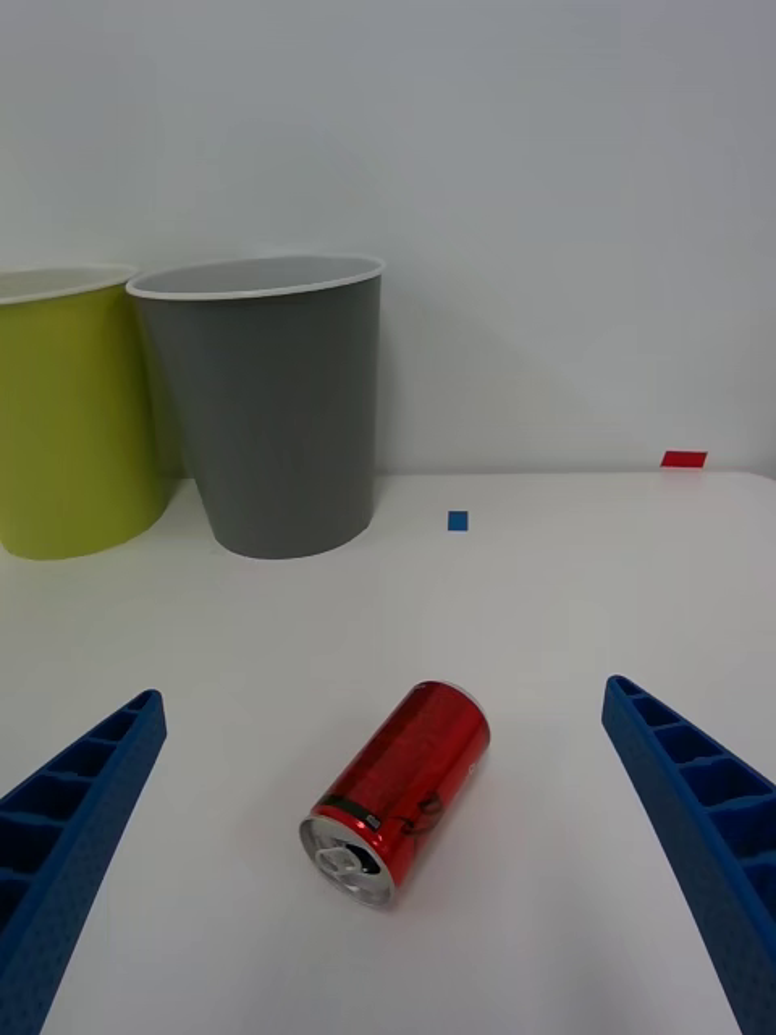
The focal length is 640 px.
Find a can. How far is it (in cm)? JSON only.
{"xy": [400, 786], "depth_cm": 29.4}
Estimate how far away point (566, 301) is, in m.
0.602
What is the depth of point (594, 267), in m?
0.585
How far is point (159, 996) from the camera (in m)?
0.265
